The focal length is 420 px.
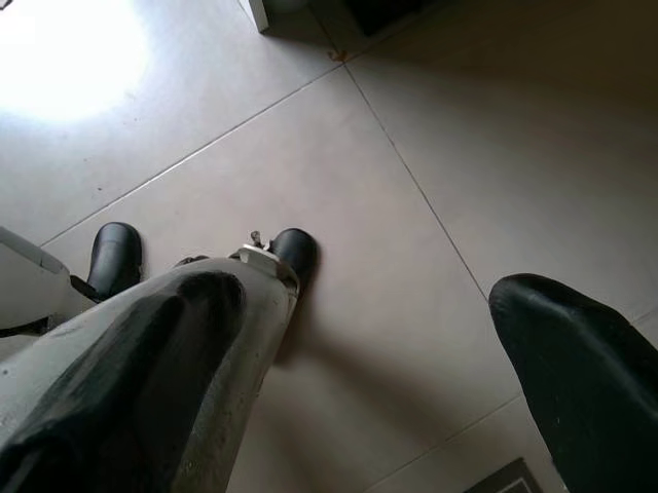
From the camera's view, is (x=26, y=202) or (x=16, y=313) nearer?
(x=16, y=313)

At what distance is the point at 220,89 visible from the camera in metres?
0.638

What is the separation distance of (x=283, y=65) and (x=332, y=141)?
139mm

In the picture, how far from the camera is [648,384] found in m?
0.060

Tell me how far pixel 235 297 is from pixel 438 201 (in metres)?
0.579

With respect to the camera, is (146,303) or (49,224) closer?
(146,303)

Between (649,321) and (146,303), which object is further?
(649,321)

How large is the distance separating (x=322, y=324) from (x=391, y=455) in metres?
0.236

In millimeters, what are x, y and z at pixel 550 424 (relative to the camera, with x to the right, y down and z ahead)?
(44, 36, 82)

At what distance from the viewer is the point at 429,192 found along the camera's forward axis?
2.119 ft

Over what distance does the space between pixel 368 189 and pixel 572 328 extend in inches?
22.83

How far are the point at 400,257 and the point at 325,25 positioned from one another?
37.6 centimetres

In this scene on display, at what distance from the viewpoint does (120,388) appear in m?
0.060

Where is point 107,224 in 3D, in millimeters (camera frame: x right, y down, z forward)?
(-346, -30, 646)

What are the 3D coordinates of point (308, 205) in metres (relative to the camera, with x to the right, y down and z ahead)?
(-0.031, -0.058, 0.643)

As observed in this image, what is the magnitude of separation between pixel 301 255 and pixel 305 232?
4.1 cm

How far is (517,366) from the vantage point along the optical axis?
9.5 centimetres

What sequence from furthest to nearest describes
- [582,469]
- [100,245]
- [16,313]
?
[100,245], [16,313], [582,469]

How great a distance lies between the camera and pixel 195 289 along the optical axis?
87 mm

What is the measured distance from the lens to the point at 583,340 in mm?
70

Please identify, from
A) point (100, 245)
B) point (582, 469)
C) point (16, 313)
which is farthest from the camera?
point (100, 245)

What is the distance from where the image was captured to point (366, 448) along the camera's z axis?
65.3 centimetres

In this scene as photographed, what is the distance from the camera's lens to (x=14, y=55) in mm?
645
